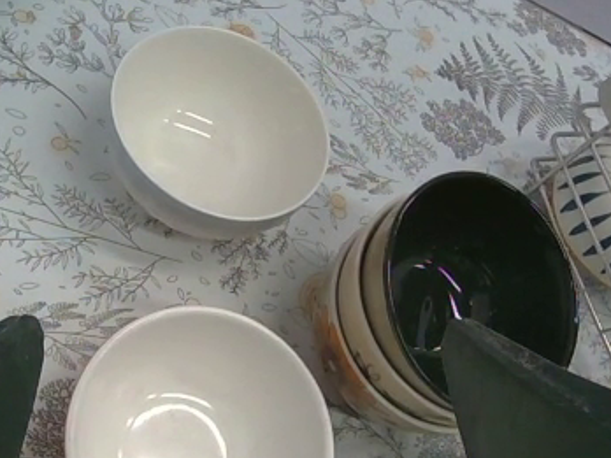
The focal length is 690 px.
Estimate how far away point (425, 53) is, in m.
0.53
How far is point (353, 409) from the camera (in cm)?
35.5
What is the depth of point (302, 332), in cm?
39.0
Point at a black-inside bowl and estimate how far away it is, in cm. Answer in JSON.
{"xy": [474, 253], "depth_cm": 35.0}
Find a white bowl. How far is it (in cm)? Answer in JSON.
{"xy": [197, 420], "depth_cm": 33.4}
